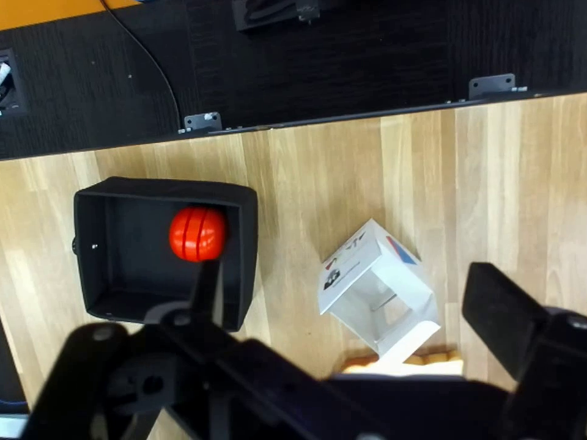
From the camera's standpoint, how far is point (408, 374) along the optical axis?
48.0cm

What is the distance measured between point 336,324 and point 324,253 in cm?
8.4

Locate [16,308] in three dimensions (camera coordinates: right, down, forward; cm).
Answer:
(-35.0, 11.2, 54.5)

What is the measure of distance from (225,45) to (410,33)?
444mm

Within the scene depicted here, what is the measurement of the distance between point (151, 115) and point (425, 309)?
1058mm

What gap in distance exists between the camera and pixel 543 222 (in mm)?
439

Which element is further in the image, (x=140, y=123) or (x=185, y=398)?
(x=140, y=123)

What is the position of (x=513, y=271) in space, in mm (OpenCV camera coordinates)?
(215, 51, 455)

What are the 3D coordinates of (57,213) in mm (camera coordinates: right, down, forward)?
(-269, -7, 494)

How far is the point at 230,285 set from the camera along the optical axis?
0.480 meters

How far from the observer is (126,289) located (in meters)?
0.500

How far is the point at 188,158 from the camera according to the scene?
46.2 centimetres

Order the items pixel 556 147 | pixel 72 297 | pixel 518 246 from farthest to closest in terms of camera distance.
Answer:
pixel 72 297, pixel 518 246, pixel 556 147

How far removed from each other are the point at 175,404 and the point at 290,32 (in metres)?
1.100

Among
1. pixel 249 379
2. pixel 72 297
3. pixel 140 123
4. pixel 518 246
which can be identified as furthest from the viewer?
pixel 140 123

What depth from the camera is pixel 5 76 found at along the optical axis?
3.981ft

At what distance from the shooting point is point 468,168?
433mm

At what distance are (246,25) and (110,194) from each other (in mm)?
753

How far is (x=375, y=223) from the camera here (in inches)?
17.54

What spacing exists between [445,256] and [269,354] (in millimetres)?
398

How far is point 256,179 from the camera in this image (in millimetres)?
460

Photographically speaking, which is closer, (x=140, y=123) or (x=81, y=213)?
(x=81, y=213)

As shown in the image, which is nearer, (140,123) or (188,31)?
(188,31)
